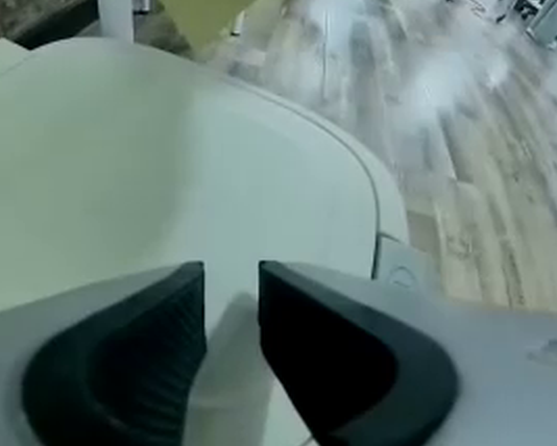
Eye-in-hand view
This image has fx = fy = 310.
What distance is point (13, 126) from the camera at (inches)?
Depth: 5.0 in.
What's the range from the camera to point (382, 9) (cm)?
Roughly 132.0 cm from the viewpoint.
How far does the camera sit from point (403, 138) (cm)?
It's roughly 84.4 cm from the lens.
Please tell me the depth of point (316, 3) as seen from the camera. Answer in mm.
That's 1187 mm.
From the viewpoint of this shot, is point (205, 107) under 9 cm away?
no
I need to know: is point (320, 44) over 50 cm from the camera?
yes
